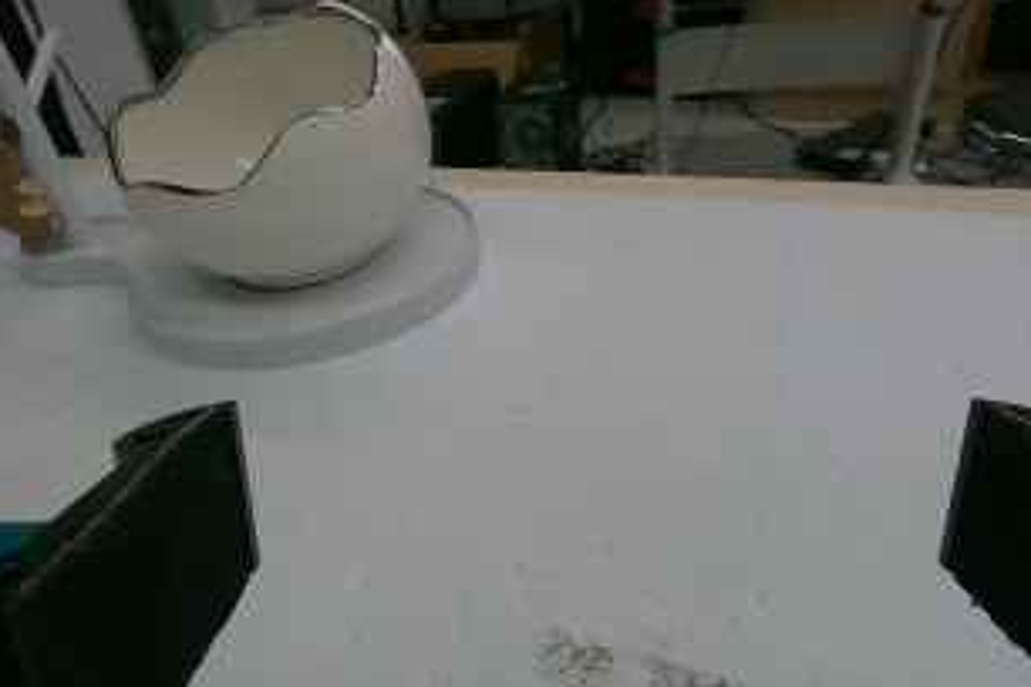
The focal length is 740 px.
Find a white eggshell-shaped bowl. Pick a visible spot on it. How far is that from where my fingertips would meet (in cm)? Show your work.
Where the fingertips would meet: at (576, 442), depth ≈ 11.2 cm
White eggshell-shaped bowl: at (328, 173), depth ≈ 27.7 cm
Ahead = object depth - fingertip depth = 27.7 - 11.2 = 16.5 cm
Right of the fingertips ≈ -8.1 cm
Down from the fingertips ≈ -9.2 cm
Total distance = sqrt(ahead^2 + right^2 + down^2) = sqrt(16.5^2 + (-8.1)^2 + (-9.2)^2) = 20.6 cm
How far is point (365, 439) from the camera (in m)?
0.259
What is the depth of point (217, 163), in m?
0.352
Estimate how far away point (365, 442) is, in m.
0.258
